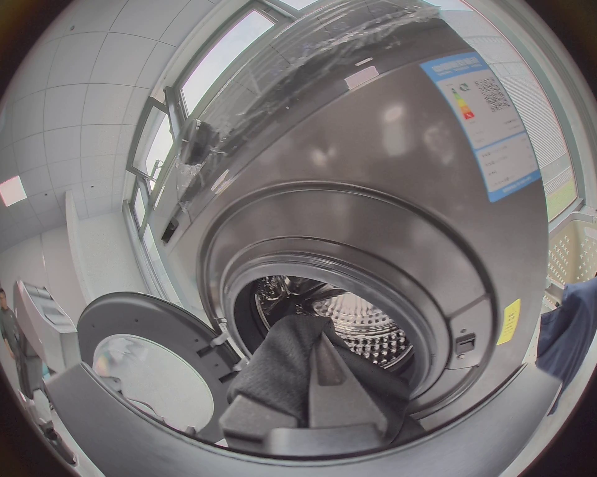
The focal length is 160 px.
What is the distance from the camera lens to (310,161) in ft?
0.389

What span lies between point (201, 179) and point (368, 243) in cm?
19.8

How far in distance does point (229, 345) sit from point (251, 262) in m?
0.238

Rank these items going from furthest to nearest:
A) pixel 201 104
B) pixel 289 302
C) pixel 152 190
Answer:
1. pixel 152 190
2. pixel 201 104
3. pixel 289 302

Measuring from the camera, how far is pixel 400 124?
0.083m

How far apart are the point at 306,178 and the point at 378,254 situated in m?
0.085

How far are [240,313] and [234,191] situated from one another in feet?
0.696

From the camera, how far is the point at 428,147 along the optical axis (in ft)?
0.259

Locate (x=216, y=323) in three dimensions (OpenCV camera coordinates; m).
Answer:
(-0.177, 0.183, 0.301)

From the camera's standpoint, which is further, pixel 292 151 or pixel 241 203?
pixel 241 203

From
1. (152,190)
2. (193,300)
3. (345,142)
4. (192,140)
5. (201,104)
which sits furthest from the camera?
(152,190)

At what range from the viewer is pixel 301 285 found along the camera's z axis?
0.539 metres

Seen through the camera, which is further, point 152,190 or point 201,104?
point 152,190

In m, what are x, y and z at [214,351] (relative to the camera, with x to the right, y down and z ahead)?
(-0.166, 0.220, 0.253)

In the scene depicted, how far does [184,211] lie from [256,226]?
0.139 m

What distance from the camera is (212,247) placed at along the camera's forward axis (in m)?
0.222

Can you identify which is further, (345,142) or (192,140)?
(192,140)

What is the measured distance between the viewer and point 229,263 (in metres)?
0.216

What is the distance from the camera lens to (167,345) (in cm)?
21.8

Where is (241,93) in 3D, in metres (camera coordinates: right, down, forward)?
(-0.059, -0.148, 0.125)

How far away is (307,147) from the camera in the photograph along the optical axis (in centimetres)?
11.6

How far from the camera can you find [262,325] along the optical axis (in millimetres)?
321

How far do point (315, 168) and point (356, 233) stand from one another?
0.198 feet
